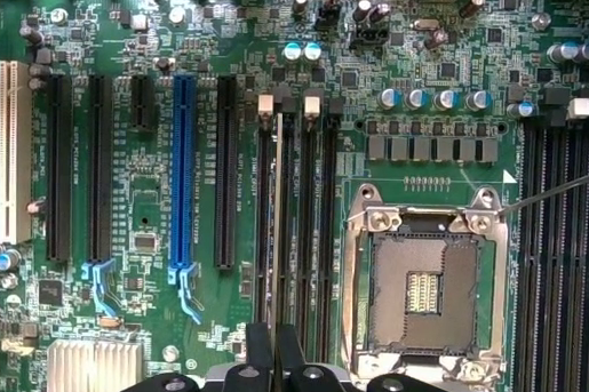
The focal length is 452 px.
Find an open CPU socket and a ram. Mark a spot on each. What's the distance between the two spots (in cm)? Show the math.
Open CPU socket: at (425, 284), depth ≈ 21.4 cm
Ram: at (278, 221), depth ≈ 21.2 cm
Offset in the image plane ≈ 7.7 cm
Depth offset = 21.4 - 21.2 = 0.2 cm
Distance = sqrt(offset in the image plane^2 + depth offset^2) = sqrt(7.7^2 + 0.2^2) = 7.7 cm
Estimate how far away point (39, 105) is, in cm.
22.0
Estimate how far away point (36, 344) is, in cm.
22.5
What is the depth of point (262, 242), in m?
0.217
